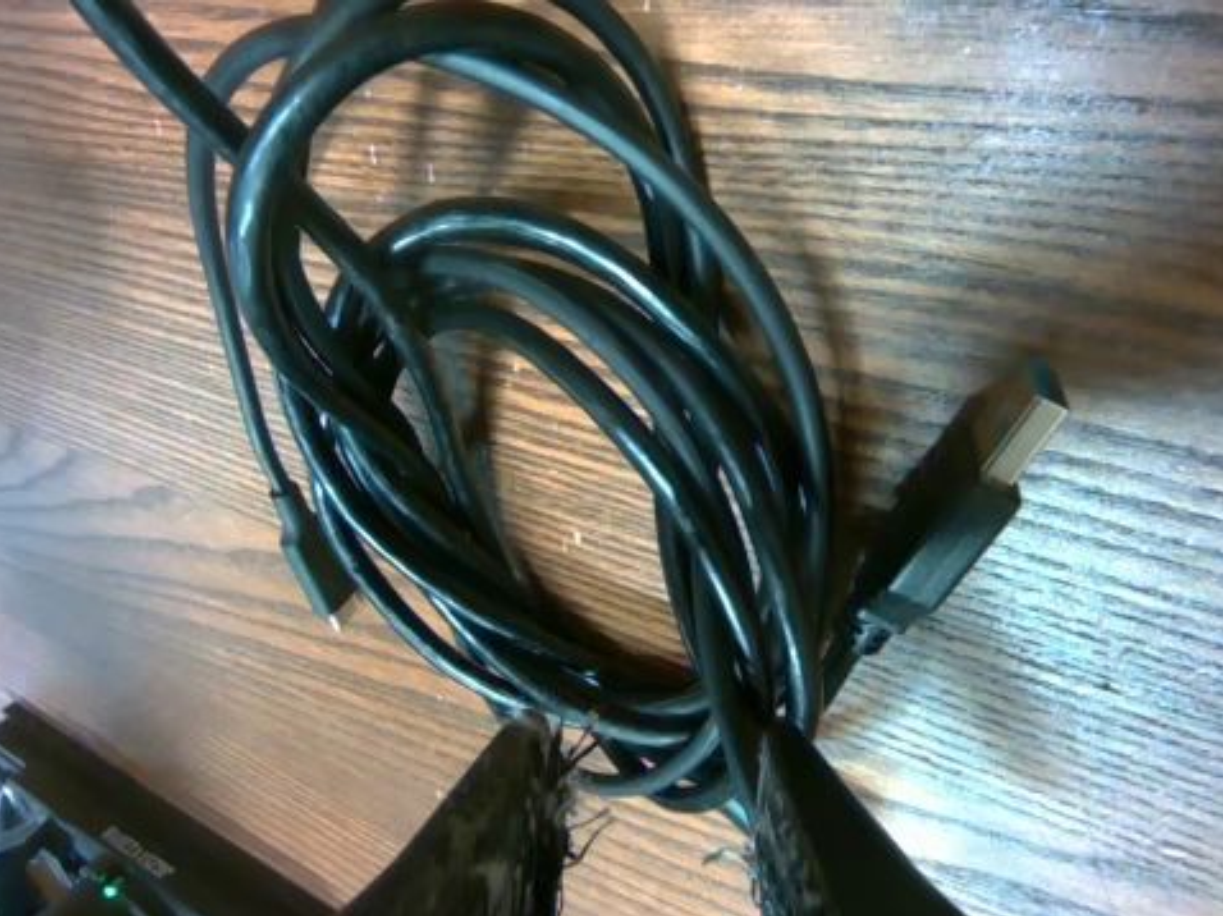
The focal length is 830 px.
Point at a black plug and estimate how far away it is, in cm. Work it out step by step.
Pixel: (955, 507)
Endpoints: (859, 620), (1055, 377)
Apparent size = sqrt((1055 - 859)^2 + (620 - 377)^2) = 312 px
Actual size ≈ 4.1 cm
Depth = focal length * actual size / apparent size = 830 * 4.1 / 312 = 10.9 cm
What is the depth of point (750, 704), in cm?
11.7
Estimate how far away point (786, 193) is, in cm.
10.9
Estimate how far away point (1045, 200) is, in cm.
9.5
